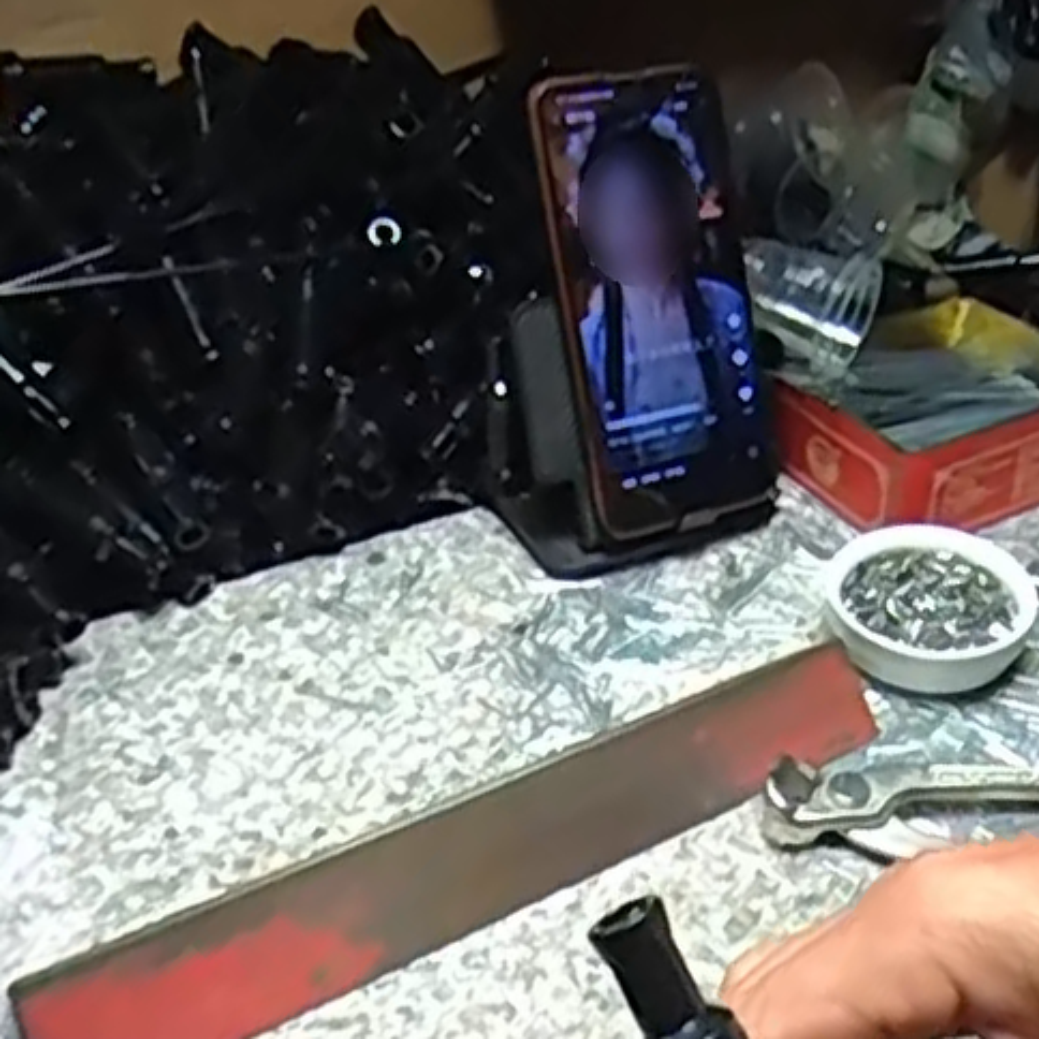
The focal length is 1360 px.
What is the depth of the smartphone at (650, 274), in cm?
50.8
